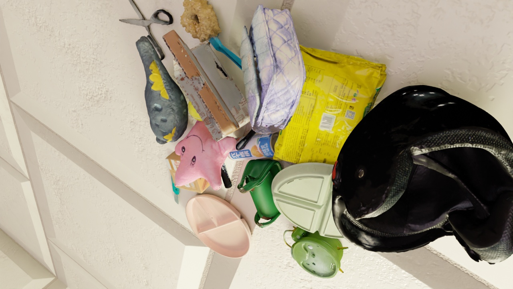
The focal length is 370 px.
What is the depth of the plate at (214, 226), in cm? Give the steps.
Opposite edges: (191, 198), (247, 253)
True size ≈ 22.8 cm
Apparent size = √((247 - 191)² + (253 - 198)²) = 78 px
Depth = focal length × true size / apparent size = 370 × 22.8 / 78 = 108.2 cm
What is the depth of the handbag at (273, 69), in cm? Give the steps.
Opposite edges: (261, 4), (276, 132)
True size ≈ 21.2 cm
Apparent size = √((276 - 261)² + (132 - 4)²) = 129 px
Depth = focal length × true size / apparent size = 370 × 21.2 / 129 = 60.8 cm
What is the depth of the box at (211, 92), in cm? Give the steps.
Opposite edges: (172, 30), (237, 131)
True size ≈ 21.7 cm
Apparent size = √((237 - 172)² + (131 - 30)²) = 120 px
Depth = focal length × true size / apparent size = 370 × 21.7 / 120 = 66.9 cm
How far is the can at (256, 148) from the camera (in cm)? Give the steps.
Opposite edges: (229, 153), (274, 152)
True size ≈ 10.0 cm
Apparent size = √((274 - 229)² + (153 - 152)²) = 45 px
Depth = focal length × true size / apparent size = 370 × 10.0 / 45 = 82.2 cm
